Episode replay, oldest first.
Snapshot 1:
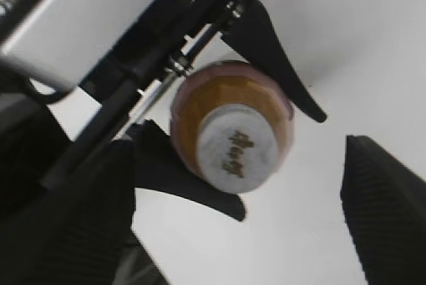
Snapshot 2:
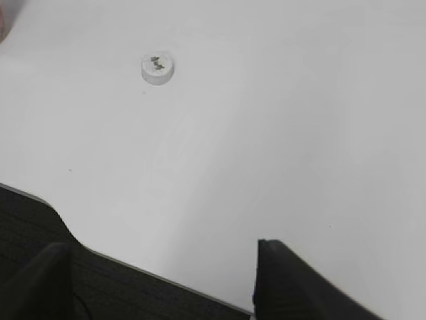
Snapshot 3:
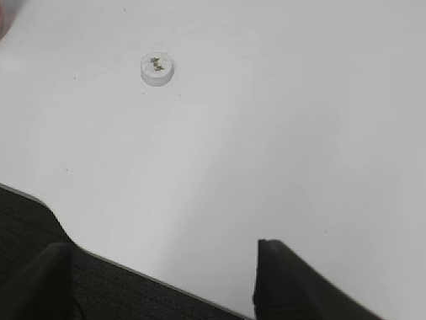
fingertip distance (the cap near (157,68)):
28.3 centimeters
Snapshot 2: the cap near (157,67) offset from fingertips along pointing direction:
28.5 centimeters
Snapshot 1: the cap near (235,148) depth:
14.4 centimeters
